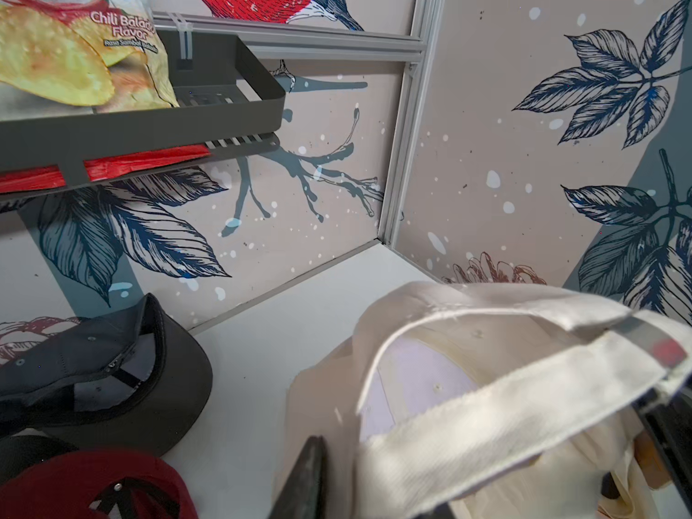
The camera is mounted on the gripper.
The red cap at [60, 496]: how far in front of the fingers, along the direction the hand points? 3.0 inches more.
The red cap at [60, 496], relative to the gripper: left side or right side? Left!
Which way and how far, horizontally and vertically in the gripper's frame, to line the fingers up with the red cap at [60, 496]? The gripper should go 9.0 inches left and 6.5 inches down.
